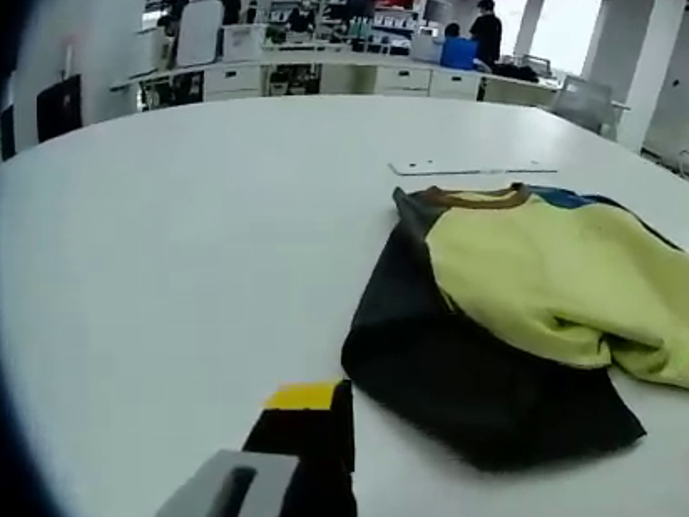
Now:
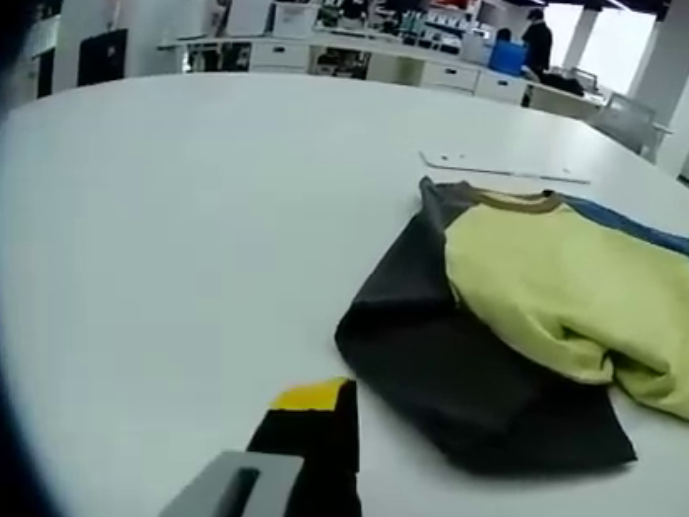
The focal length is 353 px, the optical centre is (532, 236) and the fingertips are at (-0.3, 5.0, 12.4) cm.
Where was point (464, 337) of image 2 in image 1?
[462, 341]
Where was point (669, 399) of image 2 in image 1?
[667, 371]
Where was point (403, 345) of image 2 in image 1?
[406, 357]
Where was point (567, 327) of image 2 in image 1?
[559, 317]
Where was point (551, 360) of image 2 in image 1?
[548, 351]
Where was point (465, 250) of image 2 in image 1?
[448, 254]
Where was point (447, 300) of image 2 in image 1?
[440, 307]
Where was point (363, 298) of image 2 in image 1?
[361, 319]
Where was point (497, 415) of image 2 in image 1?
[506, 411]
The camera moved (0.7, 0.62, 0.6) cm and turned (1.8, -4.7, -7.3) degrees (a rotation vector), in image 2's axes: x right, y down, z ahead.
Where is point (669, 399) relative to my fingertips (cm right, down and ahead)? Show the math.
Match in image 1: (667, 371)
Lens distortion: too large to triangulate
Estimated depth ~ 21.4 cm
Right of the camera ~ 9.5 cm
Down from the camera ~ 11.4 cm
From the fingertips = (right, down, depth) - fingertips = (9.5, 11.4, 21.4) - (-0.3, 5.0, 12.4) = (9.8, 6.4, 9.0) cm
Between the fingers? no
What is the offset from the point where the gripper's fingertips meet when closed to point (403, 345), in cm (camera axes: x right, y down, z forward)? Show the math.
Match in image 1: (406, 357)
Lens distortion: too large to triangulate
Estimated depth ~ 19.1 cm
Right of the camera ~ -7.6 cm
Down from the camera ~ 6.4 cm
From the fingertips = (right, down, depth) - fingertips = (-7.6, 6.4, 19.1) - (-0.3, 5.0, 12.4) = (-7.3, 1.4, 6.7) cm
Between the fingers? no
